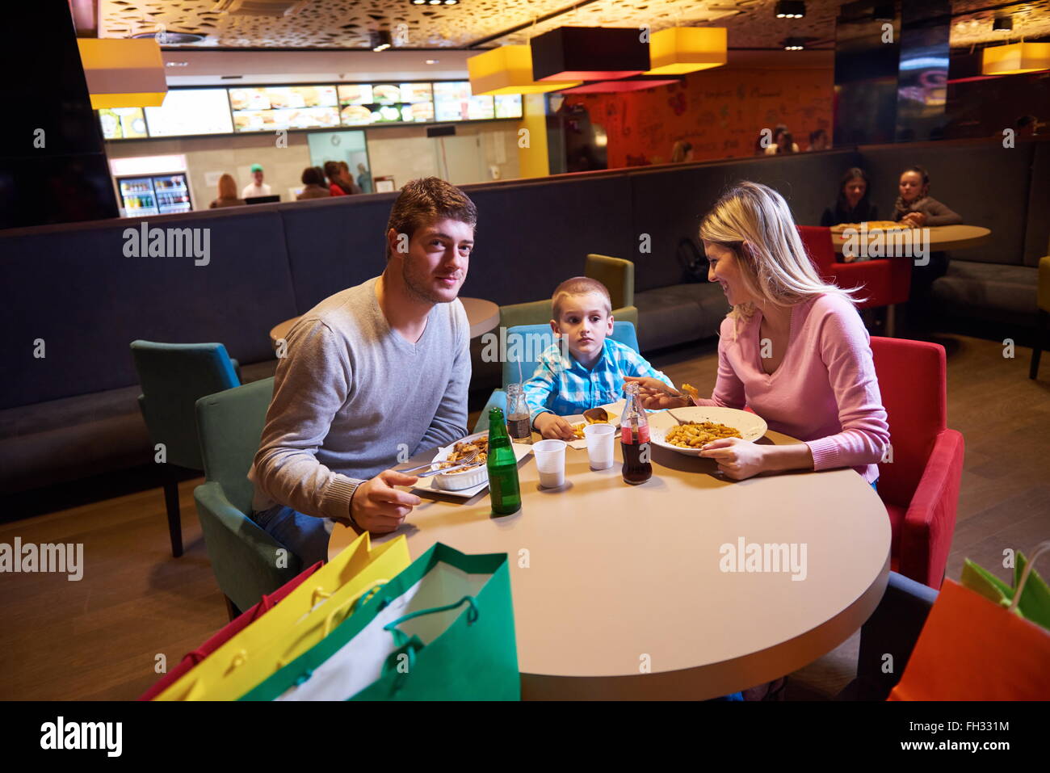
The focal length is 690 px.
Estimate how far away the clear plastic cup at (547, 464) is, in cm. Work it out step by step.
Opposite edges: (549, 439), (549, 489)
Physical size ~ 11.0 cm
Size in pixels = 489 - 439 = 50 px
Depth = focal length * physical size / size in pixels = 690 * 11.0 / 50 = 151.8 cm
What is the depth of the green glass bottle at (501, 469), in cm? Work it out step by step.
Opposite edges: (496, 407), (507, 516)
Physical size ~ 22.7 cm
Size in pixels = sqrt((507 - 496)**2 + (516 - 407)**2) = 110 px
Depth = focal length * physical size / size in pixels = 690 * 22.7 / 110 = 142.4 cm
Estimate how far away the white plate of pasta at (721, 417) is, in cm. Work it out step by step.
Opposite edges: (649, 436), (765, 422)
Physical size ~ 28.8 cm
Size in pixels = sqrt((765 - 649)**2 + (436 - 422)**2) = 117 px
Depth = focal length * physical size / size in pixels = 690 * 28.8 / 117 = 169.8 cm
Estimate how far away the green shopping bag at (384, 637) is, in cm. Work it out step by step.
Opposite edges: (242, 698), (520, 698)
Physical size ~ 33.1 cm
Size in pixels = 520 - 242 = 278 px
Depth = focal length * physical size / size in pixels = 690 * 33.1 / 278 = 82.2 cm
